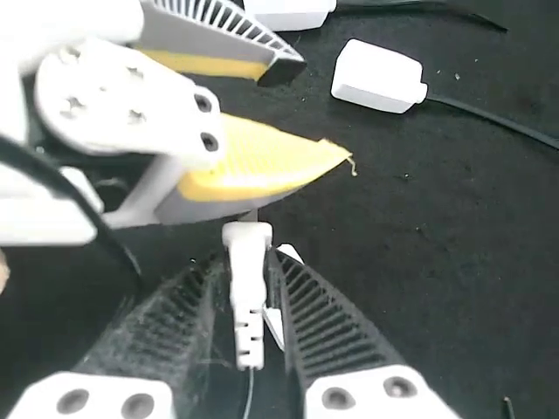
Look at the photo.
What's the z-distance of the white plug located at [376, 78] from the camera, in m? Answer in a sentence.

In this image, the depth of the white plug located at [376, 78] is roughly 0.229 m.

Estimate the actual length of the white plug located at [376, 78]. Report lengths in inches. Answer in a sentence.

In the real world, the longest dimension of the white plug located at [376, 78] is about 2.2 in.

